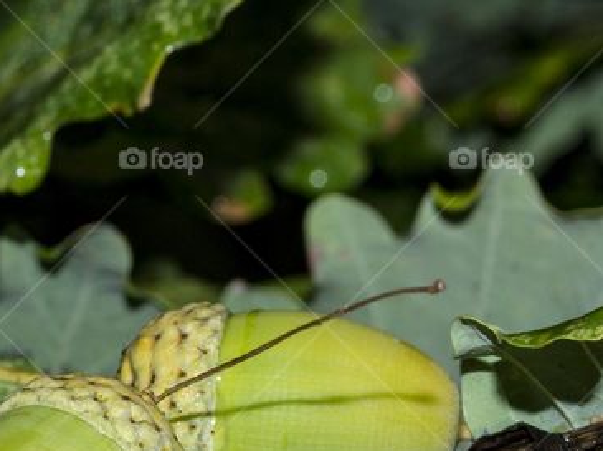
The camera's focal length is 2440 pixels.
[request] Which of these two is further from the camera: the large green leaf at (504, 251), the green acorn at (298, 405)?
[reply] The large green leaf.
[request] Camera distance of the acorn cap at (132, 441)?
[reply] 20.0 centimetres.
